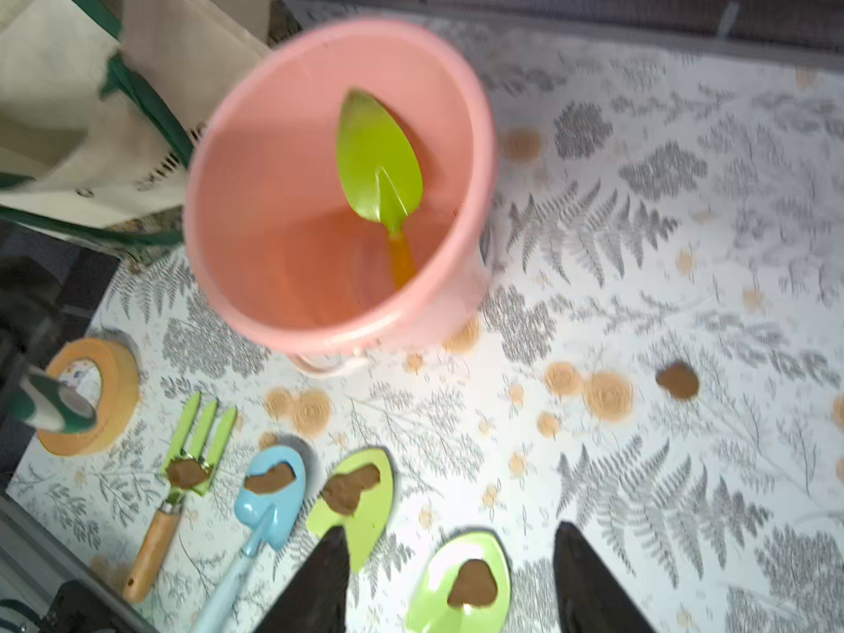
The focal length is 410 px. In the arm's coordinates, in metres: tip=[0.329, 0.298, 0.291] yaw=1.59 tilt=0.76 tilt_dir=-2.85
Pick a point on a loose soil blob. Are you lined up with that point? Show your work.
Loose soil blob: pixel (677, 381)
Going straight down, the gripper lands at: (531, 462)
Offset right in the picture ≈ 0.123 m
Offset up in the picture ≈ 0.063 m
Picture right, in the arm's axes = (cos(yaw), sin(yaw)) = (cos(1.59), sin(1.59)) = (-0.019, 1.000)
Picture up, in the arm's axes = (-sin(yaw), cos(yaw)) = (-1.000, -0.019)
Move = offset right × picture right + offset up × picture up = 0.123 × (-0.019, 1.000) + 0.063 × (-1.000, -0.019) = (-0.065, 0.122) m
Goal = tip + move = (0.329, 0.298) + (-0.065, 0.122) = (0.264, 0.420) m
Distance to move = √((-0.065)² + 0.122²) = 0.138 m
Lined up (within 0.02 m)? 0.138 ≥ 0.02, so no
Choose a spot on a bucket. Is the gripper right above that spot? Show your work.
Bucket: pixel (236, 165)
Going straight down, the gripper lands at: (531, 462)
Offset right in the picture ≈ -0.200 m
Offset up in the picture ≈ 0.205 m
Picture right, in the arm's axes = (cos(yaw), sin(yaw)) = (cos(1.59), sin(1.59)) = (-0.019, 1.000)
Picture up, in the arm's axes = (-sin(yaw), cos(yaw)) = (-1.000, -0.019)
Move = offset right × picture right + offset up × picture up = -0.200 × (-0.019, 1.000) + 0.205 × (-1.000, -0.019) = (-0.201, -0.204) m
Goal = tip + move = (0.329, 0.298) + (-0.201, -0.204) = (0.128, 0.094) m
Distance to move = √((-0.201)² + (-0.204)²) = 0.286 m
Lined up (within 0.02 m)? 0.286 ≥ 0.02, so no
